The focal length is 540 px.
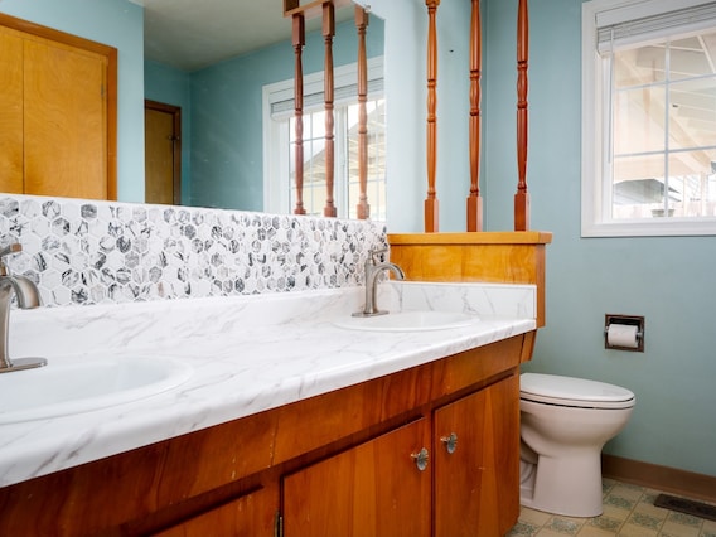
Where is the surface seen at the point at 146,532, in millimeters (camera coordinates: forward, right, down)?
(713, -282, 352)

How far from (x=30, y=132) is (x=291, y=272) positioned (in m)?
0.81

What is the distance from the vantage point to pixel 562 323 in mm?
2691

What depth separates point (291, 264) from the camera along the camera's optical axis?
168 cm

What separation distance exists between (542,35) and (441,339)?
2088 millimetres

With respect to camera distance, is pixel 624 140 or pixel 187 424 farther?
pixel 624 140

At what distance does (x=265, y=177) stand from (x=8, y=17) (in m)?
0.75

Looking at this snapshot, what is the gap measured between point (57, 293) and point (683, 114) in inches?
105

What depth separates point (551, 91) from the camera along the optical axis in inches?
107

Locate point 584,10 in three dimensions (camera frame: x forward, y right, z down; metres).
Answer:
(2.62, 1.08, -1.23)

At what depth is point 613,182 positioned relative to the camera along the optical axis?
267 centimetres

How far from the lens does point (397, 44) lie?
2264 millimetres

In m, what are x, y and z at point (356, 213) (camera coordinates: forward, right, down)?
(2.02, -0.01, -0.20)

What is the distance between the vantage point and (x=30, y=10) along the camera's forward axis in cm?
107

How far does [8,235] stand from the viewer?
1.03 m

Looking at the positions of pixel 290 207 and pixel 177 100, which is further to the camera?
pixel 290 207

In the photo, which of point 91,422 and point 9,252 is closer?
point 91,422

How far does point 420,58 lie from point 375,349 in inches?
66.9

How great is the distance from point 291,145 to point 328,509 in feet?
3.70

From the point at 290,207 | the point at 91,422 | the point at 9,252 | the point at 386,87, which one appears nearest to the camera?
the point at 91,422

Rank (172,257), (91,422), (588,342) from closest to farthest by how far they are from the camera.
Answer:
(91,422) < (172,257) < (588,342)

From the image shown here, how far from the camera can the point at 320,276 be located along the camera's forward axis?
180cm

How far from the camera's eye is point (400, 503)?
3.99 feet
